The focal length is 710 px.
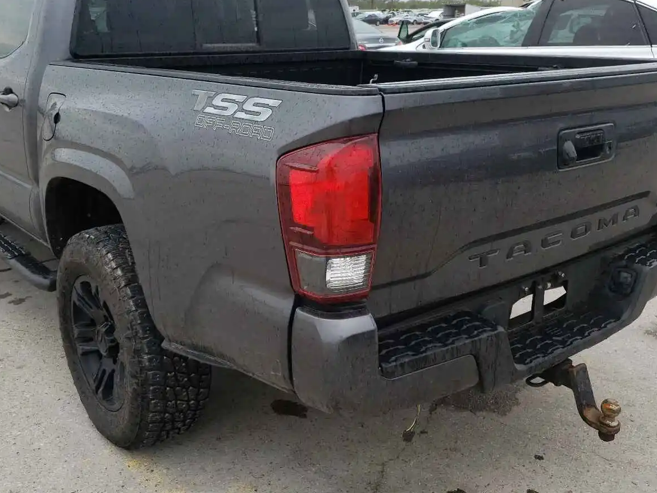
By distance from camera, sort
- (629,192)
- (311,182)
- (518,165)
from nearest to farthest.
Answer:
(311,182) < (518,165) < (629,192)

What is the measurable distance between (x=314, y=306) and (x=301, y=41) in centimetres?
236

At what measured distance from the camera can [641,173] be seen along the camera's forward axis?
8.24 feet

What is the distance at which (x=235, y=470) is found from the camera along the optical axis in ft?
8.76

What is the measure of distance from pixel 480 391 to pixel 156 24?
223cm

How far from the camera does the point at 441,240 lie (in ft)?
6.51

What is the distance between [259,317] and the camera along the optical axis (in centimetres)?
194

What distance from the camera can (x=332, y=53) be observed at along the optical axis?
3.95 meters

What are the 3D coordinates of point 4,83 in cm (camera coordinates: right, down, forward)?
(-150, -75, 319)

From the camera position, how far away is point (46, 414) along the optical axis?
2.99 m

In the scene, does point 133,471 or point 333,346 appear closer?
point 333,346

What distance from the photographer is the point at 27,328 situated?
12.4 ft

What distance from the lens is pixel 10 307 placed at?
4042 mm

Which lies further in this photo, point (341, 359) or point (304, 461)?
point (304, 461)

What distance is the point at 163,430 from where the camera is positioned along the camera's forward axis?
2.61 metres

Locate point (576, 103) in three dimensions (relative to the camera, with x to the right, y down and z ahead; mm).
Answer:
(757, -438, 2172)

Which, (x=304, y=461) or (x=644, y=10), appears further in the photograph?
(x=644, y=10)

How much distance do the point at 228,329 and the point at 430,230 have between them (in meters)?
0.65

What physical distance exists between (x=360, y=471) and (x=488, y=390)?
0.79 m

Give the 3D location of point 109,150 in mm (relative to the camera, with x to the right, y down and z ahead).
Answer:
(-755, -333, 2408)

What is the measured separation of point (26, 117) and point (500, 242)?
209cm

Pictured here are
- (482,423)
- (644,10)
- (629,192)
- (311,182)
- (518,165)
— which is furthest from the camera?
(644,10)

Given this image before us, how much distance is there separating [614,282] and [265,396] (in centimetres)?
153
